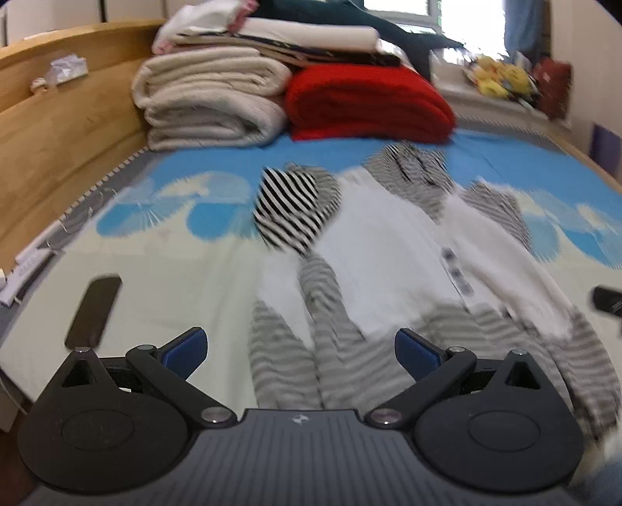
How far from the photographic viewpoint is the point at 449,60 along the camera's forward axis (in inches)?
65.43

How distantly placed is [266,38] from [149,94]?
1.714 feet

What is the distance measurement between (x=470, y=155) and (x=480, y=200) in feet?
1.214

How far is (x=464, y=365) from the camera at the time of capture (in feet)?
0.262

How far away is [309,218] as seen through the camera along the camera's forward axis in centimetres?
52.0

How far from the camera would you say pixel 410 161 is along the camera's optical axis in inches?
27.98

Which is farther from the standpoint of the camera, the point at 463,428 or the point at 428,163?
the point at 428,163

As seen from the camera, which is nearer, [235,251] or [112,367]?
[112,367]

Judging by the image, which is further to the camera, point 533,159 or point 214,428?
point 533,159

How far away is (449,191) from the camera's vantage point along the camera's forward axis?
0.597m

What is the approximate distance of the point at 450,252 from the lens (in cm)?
45.4

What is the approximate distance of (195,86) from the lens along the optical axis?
0.861 m

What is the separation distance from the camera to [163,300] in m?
0.425

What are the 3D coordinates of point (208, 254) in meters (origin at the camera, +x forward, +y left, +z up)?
(0.506, 0.170, 0.011)

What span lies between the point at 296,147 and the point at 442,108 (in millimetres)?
528

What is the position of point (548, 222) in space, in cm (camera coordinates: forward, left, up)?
(51.2, -59.5, 9.1)

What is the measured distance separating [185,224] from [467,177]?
0.736m
